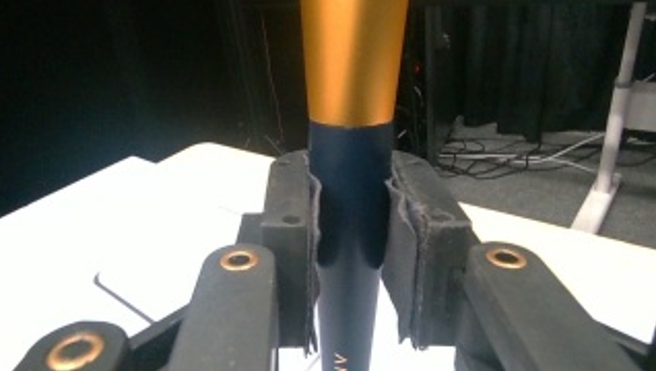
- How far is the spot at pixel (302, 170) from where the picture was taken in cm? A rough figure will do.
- I'd say 10 centimeters.
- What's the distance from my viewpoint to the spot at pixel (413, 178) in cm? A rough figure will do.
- It's roughly 9 centimeters from the lens.
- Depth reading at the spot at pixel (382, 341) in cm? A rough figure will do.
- 26 centimeters, roughly.
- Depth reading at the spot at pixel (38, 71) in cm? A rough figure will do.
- I'd say 100 centimeters.
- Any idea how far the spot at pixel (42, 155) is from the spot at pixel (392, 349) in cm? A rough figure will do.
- It's about 110 centimeters.
